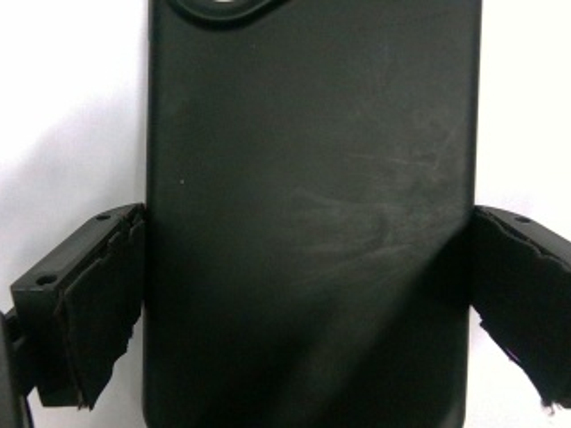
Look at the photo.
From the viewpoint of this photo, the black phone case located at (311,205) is 8.8cm away.
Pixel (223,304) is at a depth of 8.8cm.
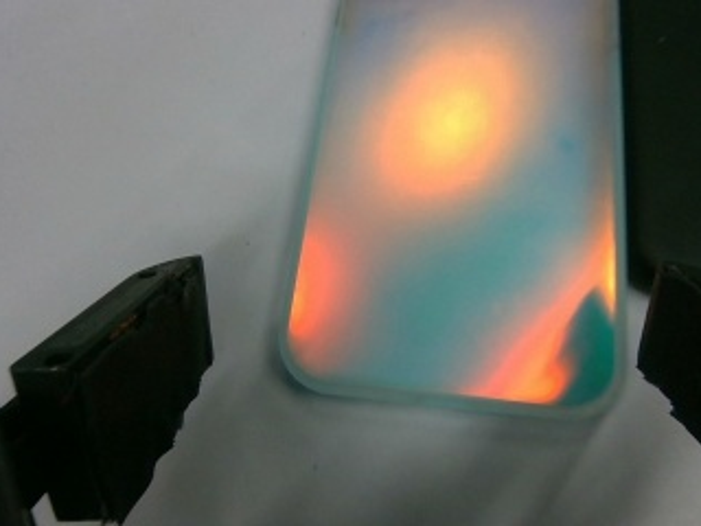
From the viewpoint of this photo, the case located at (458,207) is 11.8cm away.
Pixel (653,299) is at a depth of 8.0cm.
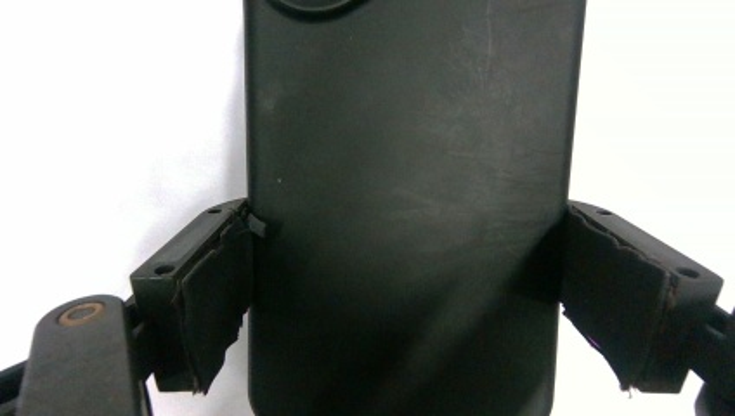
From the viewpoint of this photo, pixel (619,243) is 7.5cm away.
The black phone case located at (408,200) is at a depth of 8.8cm.
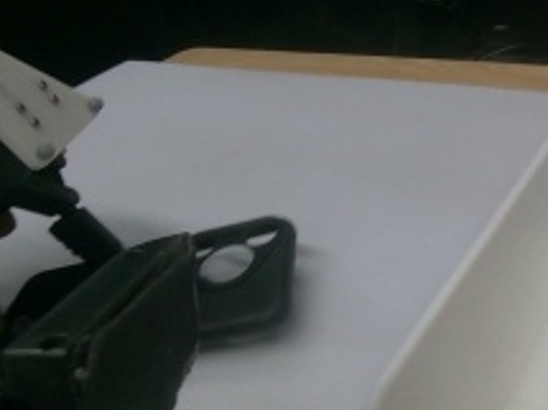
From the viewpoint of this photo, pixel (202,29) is 161.9cm away.
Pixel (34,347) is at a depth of 6.5cm.
